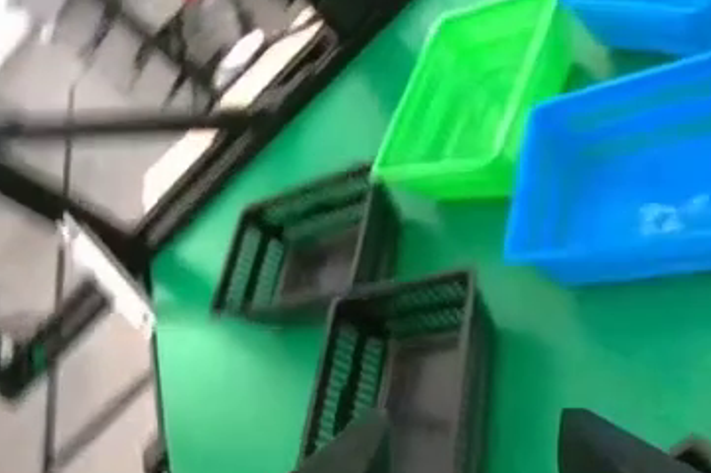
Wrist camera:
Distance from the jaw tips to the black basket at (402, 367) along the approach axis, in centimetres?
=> 30.7
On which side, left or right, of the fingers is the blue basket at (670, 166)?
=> right
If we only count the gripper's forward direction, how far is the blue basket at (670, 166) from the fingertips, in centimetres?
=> 29.7
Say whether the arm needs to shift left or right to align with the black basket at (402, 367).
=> left
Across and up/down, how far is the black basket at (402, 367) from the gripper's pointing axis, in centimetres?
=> left by 1.9, then down by 12.5
